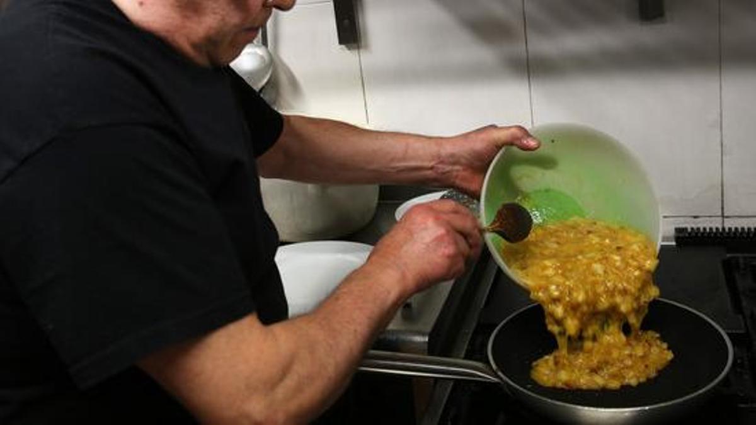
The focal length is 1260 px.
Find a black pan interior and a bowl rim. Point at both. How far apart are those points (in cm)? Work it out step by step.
Black pan interior: pixel (662, 388), depth ≈ 139.3 cm
Bowl rim: pixel (574, 127), depth ≈ 147.3 cm
Difference across the image ≈ 30.5 cm
Depth difference = 147.3 - 139.3 = 8.0 cm
Straight-line distance = sqrt(difference across the image^2 + depth difference^2) = sqrt(30.5^2 + 8.0^2) = 31.5 cm
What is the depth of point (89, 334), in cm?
107.7
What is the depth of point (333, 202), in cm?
175.8
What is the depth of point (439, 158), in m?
1.580
